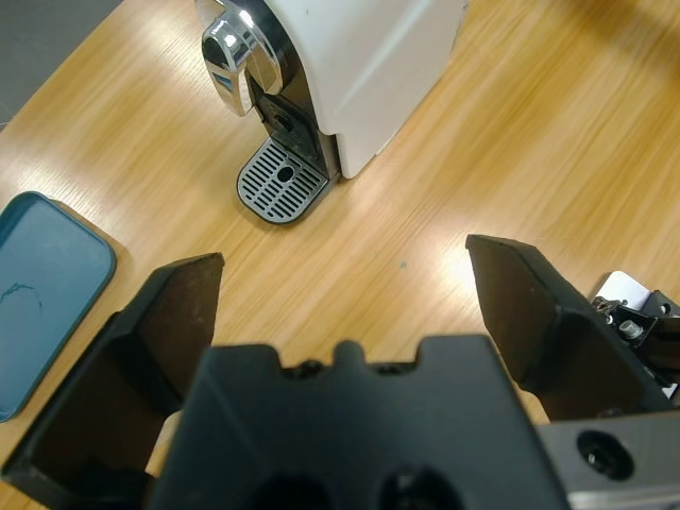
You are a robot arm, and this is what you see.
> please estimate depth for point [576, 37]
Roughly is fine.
36 cm
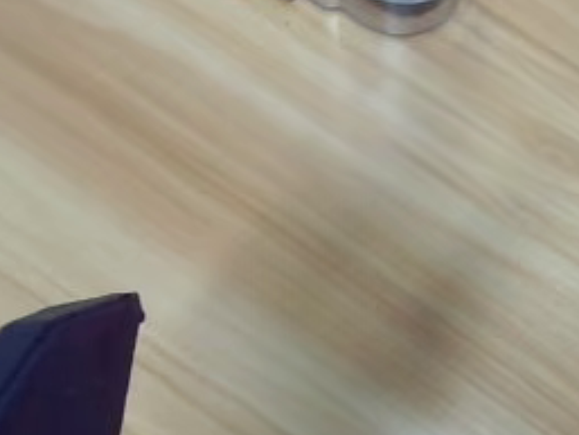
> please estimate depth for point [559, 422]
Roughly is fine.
27 cm
